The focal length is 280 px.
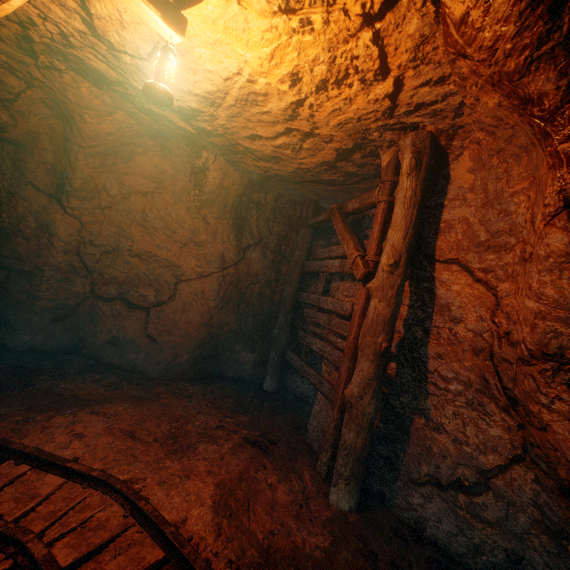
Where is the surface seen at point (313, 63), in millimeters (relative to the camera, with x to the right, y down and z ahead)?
(267, -2105, 2711)

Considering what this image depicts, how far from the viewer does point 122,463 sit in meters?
3.11

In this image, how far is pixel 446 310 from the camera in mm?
3375

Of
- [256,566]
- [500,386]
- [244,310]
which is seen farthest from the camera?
[244,310]

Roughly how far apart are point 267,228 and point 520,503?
600cm

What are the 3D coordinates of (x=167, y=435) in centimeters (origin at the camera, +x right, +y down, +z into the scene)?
(-160, 205, 390)

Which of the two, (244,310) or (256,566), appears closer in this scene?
(256,566)

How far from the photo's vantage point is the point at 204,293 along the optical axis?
6.18 metres

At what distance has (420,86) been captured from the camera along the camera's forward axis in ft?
9.22

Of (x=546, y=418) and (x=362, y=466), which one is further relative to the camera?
(x=362, y=466)

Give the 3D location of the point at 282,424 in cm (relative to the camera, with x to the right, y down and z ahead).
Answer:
(-4, 240, 491)

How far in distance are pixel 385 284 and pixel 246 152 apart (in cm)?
345

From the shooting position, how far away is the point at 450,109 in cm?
298

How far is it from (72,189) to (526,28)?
6.32 meters

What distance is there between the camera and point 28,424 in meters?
3.55

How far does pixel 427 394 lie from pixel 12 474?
4442 millimetres

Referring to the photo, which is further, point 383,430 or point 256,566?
point 383,430

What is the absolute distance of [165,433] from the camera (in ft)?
12.8

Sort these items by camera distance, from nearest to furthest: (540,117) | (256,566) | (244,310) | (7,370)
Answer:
1. (540,117)
2. (256,566)
3. (7,370)
4. (244,310)

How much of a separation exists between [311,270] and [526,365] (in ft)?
14.0

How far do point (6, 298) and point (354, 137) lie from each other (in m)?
6.82

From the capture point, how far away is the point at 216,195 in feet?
19.5

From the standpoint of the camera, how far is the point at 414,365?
3.77 metres
